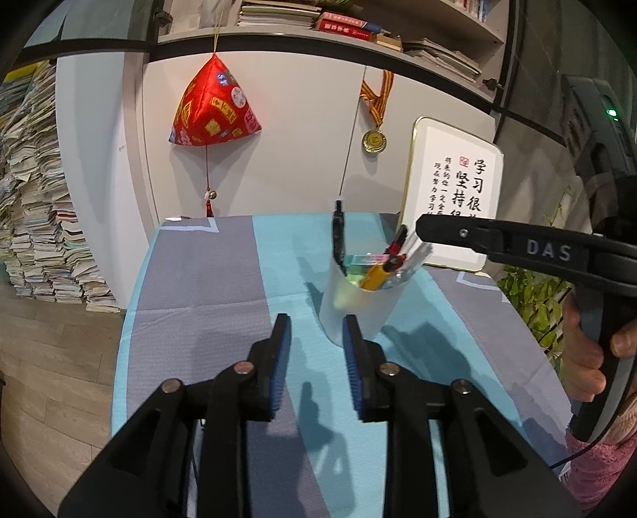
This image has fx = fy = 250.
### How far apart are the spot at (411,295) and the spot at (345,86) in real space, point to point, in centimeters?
Roughly 48.5 cm

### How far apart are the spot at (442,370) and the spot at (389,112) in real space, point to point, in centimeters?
Roughly 58.8 cm

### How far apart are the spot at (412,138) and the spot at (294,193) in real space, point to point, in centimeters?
Roughly 37.5 cm

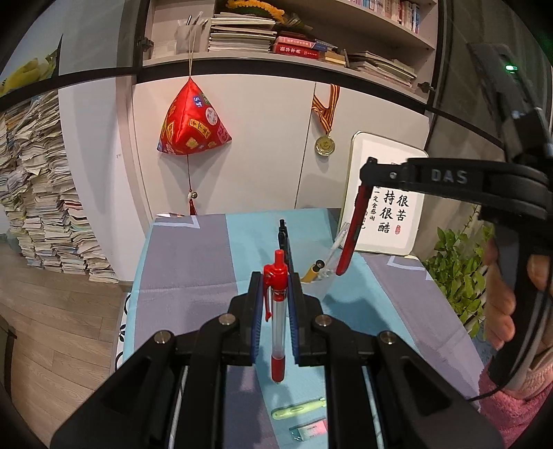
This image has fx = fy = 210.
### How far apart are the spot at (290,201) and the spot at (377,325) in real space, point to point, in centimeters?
Roughly 53.5 cm

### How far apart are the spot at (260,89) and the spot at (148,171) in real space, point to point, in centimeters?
Roughly 41.3 cm

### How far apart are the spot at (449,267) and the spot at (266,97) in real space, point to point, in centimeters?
Roughly 76.9 cm

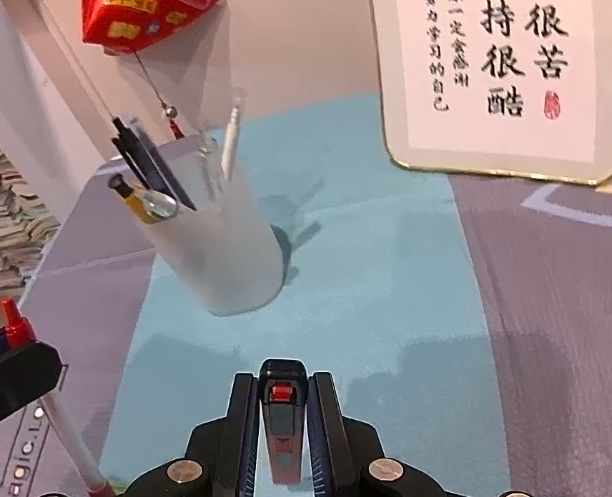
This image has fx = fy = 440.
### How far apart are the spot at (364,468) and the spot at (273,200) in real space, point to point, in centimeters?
Roughly 31.4 cm

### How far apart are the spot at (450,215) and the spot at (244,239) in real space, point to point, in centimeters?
Roughly 14.9 cm

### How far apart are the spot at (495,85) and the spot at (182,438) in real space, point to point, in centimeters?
Roughly 32.5 cm

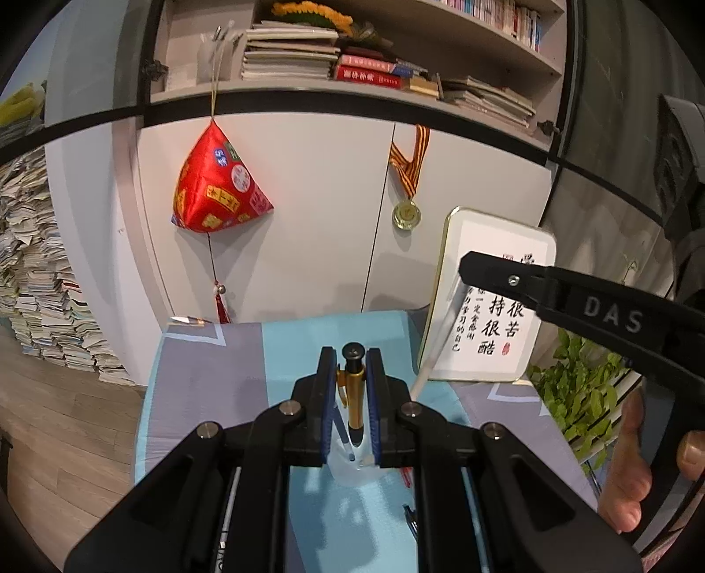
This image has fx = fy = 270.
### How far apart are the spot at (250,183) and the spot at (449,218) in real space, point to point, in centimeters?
Roughly 32.2 cm

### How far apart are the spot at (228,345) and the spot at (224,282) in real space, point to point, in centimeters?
Roughly 27.2 cm

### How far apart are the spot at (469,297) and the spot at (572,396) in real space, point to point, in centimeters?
Roughly 49.8 cm

